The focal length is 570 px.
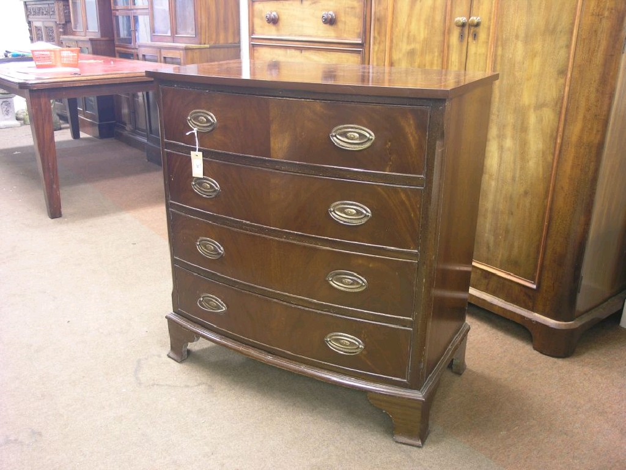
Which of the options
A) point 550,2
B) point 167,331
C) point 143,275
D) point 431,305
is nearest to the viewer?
point 431,305

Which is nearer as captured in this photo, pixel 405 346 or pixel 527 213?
pixel 405 346

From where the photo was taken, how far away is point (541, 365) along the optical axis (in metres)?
1.85

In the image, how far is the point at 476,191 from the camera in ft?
5.26

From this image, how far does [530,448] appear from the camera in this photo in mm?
1479

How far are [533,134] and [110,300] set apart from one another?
5.49ft

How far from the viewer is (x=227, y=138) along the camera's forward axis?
58.1 inches

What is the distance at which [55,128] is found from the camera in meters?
5.44

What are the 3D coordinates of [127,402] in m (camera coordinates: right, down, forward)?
(-0.54, 0.49, 1.65)

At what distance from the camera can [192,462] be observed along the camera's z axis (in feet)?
4.67

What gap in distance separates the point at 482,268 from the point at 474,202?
507mm

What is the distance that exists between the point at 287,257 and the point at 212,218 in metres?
0.27

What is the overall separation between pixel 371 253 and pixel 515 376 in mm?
767

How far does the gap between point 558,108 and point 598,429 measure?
93 cm

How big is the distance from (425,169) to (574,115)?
2.33 ft

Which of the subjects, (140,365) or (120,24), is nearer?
(140,365)

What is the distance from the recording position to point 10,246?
9.08ft

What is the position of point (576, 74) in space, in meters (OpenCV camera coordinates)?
(0.77, -0.47, 1.65)

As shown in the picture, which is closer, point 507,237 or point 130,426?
point 130,426

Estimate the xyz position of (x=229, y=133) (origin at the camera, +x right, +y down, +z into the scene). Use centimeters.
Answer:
(-22, -26, 146)

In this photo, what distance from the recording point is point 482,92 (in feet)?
4.79

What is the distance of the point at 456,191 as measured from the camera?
1.41 meters

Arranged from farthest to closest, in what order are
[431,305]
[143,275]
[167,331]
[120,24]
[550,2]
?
[120,24], [143,275], [167,331], [550,2], [431,305]
